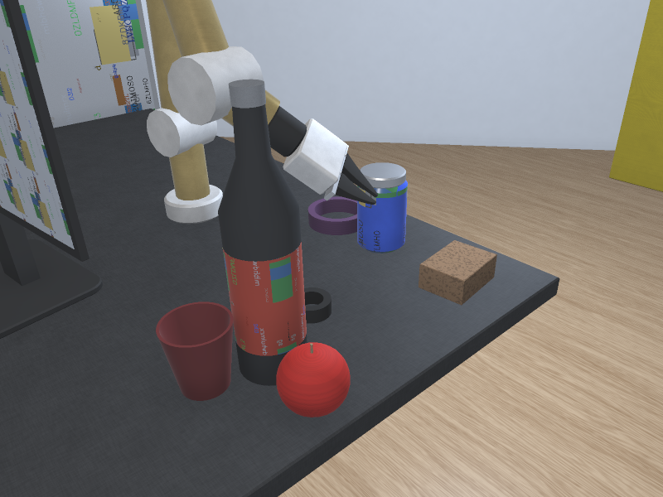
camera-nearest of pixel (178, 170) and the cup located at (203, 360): The cup located at (203, 360)
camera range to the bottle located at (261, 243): 49.1 cm
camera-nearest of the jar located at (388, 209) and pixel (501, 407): The jar located at (388, 209)
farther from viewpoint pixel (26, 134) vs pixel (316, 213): Pixel (316, 213)
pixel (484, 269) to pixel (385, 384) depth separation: 14.0 cm
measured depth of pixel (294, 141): 65.6 cm
